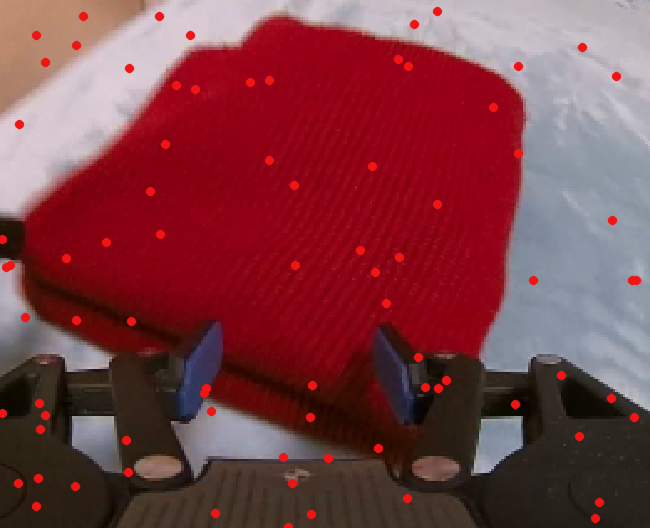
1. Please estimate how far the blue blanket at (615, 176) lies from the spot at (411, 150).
about 29.5 cm
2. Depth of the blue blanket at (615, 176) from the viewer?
about 41.6 cm
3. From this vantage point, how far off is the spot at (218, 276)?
about 20.3 cm
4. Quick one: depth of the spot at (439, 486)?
about 5.9 cm
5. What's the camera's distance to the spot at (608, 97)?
about 51.8 cm
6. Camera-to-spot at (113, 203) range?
about 22.1 cm
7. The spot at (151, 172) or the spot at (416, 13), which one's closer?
the spot at (151, 172)
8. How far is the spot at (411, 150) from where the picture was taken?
about 26.6 cm
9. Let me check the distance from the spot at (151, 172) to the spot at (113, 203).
about 2.7 cm
